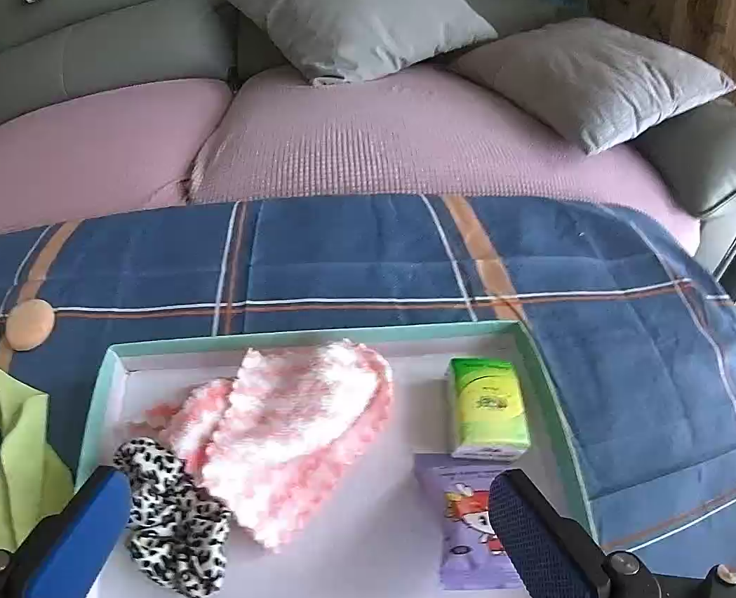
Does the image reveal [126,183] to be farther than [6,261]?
Yes

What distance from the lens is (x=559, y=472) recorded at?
235 mm

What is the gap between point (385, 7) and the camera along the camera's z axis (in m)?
0.647

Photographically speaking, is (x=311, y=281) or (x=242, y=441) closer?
(x=242, y=441)

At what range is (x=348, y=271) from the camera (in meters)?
0.358

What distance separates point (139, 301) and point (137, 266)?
0.153ft

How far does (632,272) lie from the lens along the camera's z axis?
37.5 centimetres

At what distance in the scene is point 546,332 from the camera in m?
0.323

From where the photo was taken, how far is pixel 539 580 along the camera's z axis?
0.074 meters

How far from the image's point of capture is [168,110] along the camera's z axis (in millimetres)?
664

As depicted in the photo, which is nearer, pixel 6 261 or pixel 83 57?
pixel 6 261

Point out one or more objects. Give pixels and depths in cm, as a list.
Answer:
- pink cloth [299,446]: 21.7 cm
- tissue pack [488,407]: 25.1 cm
- tray [102,403]: 23.4 cm
- leopard scrunchie [176,523]: 18.9 cm

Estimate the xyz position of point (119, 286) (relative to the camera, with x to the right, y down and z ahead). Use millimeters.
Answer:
(-216, -16, 335)

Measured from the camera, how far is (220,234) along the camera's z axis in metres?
0.388

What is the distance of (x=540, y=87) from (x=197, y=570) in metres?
0.717

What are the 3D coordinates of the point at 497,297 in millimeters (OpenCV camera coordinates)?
(108, -3, 349)

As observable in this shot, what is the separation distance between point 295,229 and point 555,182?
1.139ft

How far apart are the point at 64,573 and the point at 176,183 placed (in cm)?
53.9
